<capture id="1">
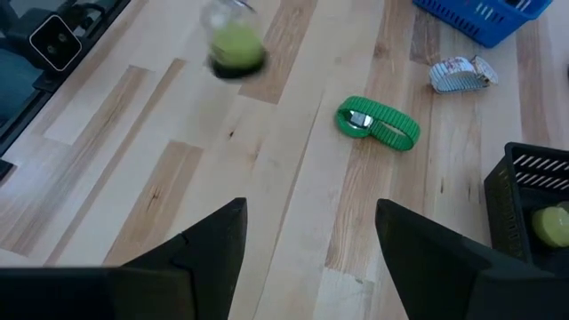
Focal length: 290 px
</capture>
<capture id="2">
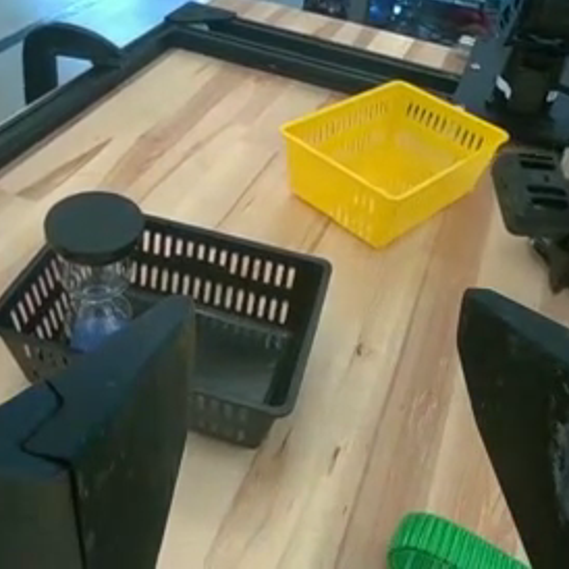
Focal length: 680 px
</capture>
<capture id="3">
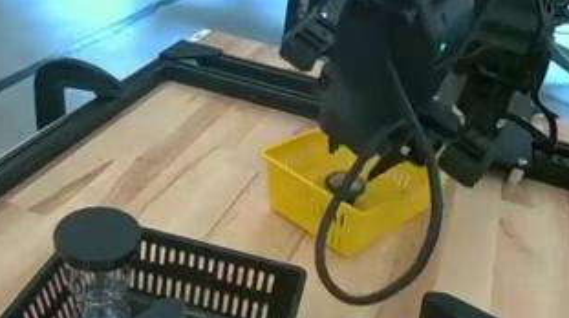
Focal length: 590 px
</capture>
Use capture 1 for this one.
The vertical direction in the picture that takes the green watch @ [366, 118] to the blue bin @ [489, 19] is up.
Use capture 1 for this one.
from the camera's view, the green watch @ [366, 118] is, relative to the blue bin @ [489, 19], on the left.
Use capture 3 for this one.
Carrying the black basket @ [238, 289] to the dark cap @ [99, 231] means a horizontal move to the left in the frame.
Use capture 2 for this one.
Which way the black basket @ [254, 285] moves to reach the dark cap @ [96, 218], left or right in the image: left.
